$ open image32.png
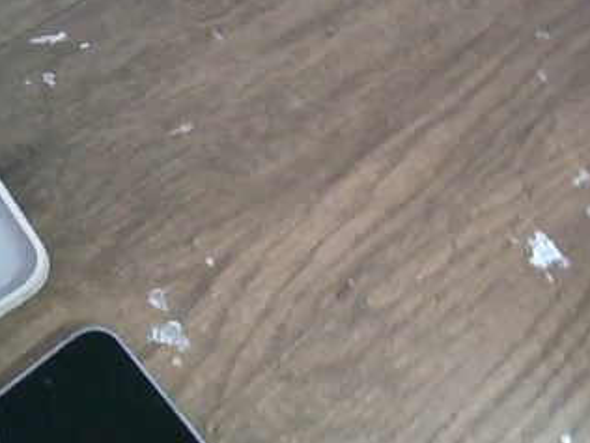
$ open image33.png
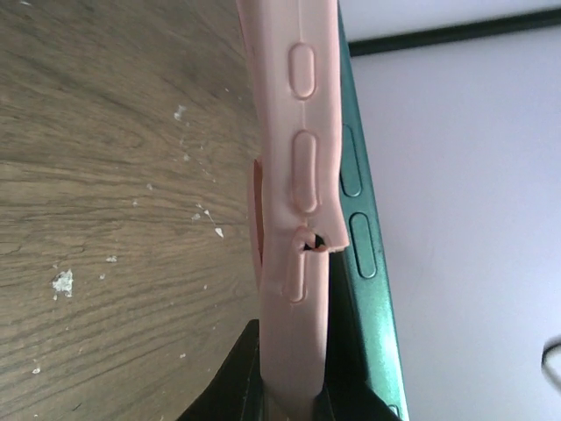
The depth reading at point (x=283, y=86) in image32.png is 0.326 meters.
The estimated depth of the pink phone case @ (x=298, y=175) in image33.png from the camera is 0.050 meters.
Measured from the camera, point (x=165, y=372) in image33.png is 0.346 meters away.
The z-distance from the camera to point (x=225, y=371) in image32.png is 0.287 meters.
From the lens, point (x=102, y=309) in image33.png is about 0.277 meters away.
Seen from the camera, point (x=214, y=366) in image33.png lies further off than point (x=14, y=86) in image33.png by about 0.212 meters.
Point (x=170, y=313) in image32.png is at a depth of 0.291 meters.
